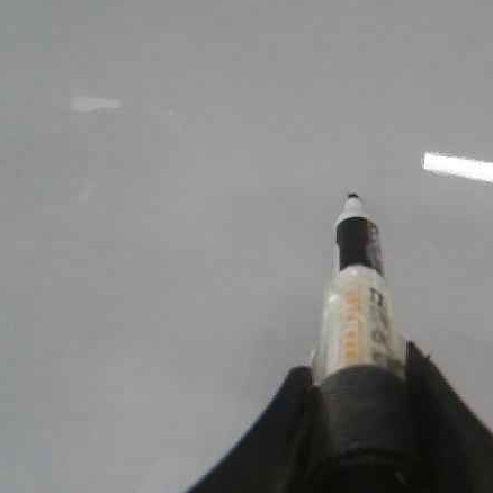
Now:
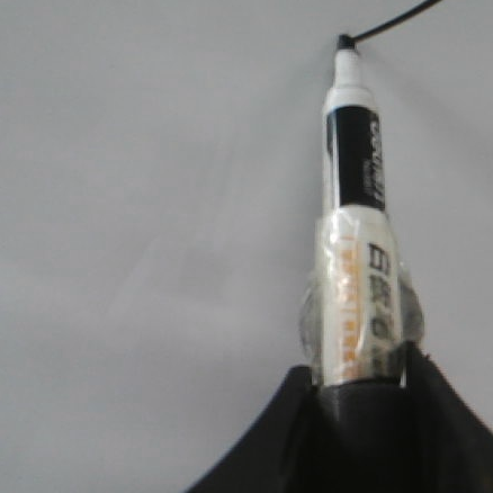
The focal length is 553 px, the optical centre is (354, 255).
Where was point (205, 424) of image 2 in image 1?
out of view
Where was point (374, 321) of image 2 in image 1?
moved
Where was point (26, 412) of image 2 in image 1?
out of view
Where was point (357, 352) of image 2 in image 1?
moved
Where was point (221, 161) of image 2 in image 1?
hidden
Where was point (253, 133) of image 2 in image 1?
hidden
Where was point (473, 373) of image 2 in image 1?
out of view
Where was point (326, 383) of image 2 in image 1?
on the gripper
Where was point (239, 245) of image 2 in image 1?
hidden
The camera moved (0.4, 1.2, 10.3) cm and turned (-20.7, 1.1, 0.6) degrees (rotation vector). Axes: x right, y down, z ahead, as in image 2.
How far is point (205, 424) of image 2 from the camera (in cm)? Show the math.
Same point in image 1: out of view, so can't triangulate
Depth ≈ 23.5 cm
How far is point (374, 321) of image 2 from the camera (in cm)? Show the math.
Same point in image 1: it moved, so can't triangulate
Depth ≈ 11.2 cm
